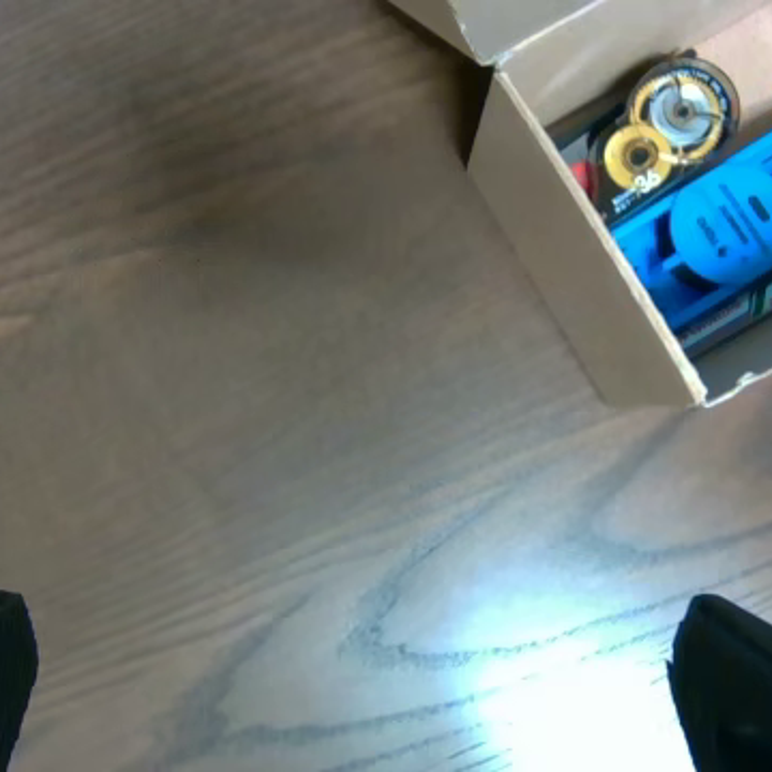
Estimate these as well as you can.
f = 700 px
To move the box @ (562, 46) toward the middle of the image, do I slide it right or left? left
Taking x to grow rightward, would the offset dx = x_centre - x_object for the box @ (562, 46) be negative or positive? negative
